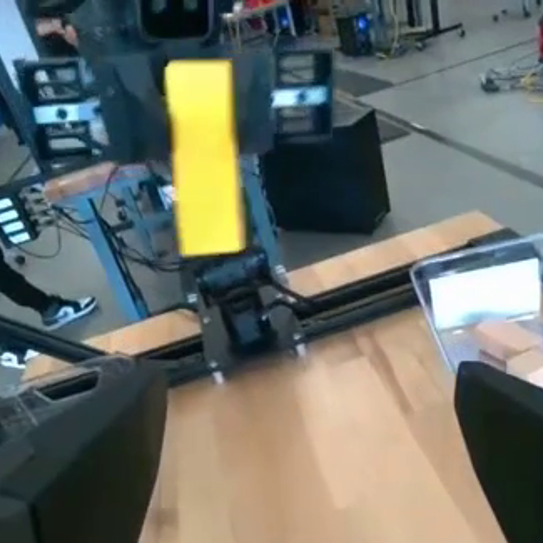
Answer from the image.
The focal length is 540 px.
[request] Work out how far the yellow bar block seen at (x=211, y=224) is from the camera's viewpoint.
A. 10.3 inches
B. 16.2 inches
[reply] A.
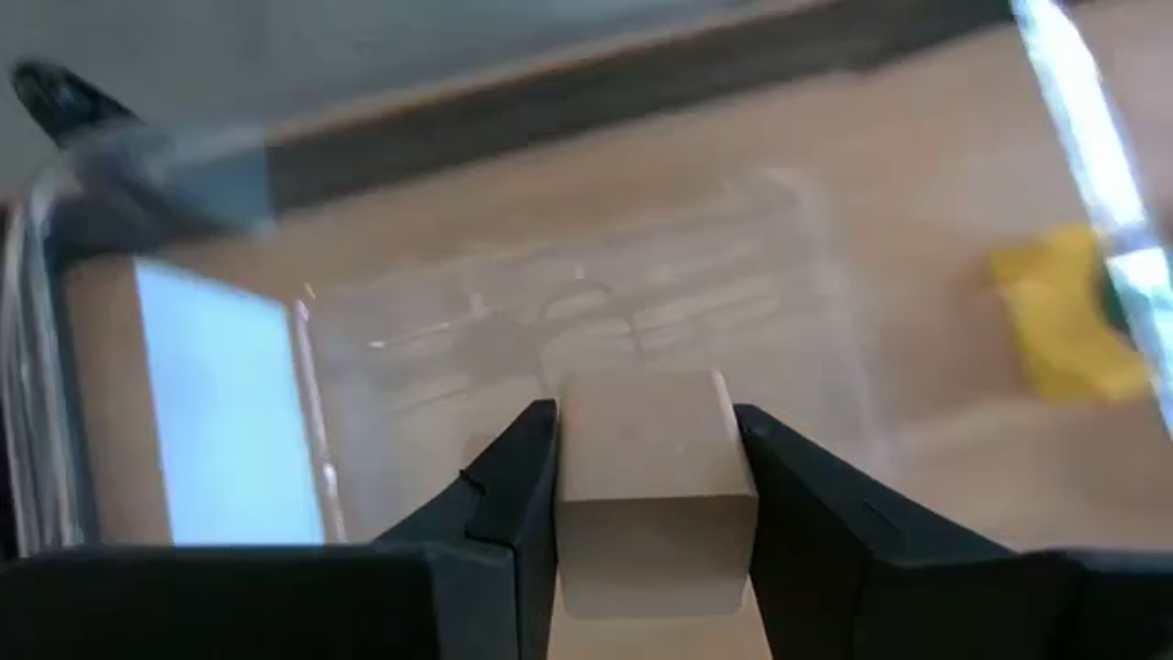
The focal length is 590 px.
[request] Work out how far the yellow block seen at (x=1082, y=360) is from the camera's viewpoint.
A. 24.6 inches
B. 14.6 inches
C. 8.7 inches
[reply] C.
